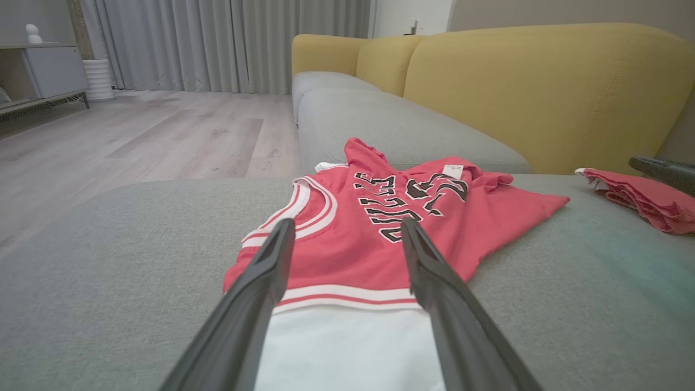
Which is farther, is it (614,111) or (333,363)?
(614,111)

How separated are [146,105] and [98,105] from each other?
1.281 feet

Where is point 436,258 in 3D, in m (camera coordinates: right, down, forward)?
(0.028, 0.016, 0.084)

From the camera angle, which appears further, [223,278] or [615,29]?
[615,29]

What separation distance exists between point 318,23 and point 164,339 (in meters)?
3.633

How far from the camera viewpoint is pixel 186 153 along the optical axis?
1403 mm

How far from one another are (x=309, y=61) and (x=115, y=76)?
223.4 cm

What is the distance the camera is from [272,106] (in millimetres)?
2616

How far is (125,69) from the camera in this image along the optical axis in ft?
9.210

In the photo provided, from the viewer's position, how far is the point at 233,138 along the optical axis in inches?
65.78

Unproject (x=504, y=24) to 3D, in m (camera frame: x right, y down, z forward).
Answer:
(0.738, -0.865, 1.209)

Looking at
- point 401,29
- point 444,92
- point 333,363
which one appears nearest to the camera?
point 333,363

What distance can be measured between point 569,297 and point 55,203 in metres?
1.443

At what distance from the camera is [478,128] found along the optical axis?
3.077 feet

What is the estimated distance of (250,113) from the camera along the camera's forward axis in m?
2.305

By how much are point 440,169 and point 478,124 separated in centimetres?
69.0

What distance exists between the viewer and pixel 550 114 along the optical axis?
2.218ft

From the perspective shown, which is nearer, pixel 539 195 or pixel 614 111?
pixel 539 195

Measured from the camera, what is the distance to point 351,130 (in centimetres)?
70.5

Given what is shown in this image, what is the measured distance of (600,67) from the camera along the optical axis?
1.865 feet

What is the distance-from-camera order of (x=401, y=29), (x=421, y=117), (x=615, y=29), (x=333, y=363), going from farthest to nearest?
(x=401, y=29), (x=421, y=117), (x=615, y=29), (x=333, y=363)

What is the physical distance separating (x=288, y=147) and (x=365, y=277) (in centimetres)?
151.1

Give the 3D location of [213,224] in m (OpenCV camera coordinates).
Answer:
(-0.138, 0.017, 0.271)
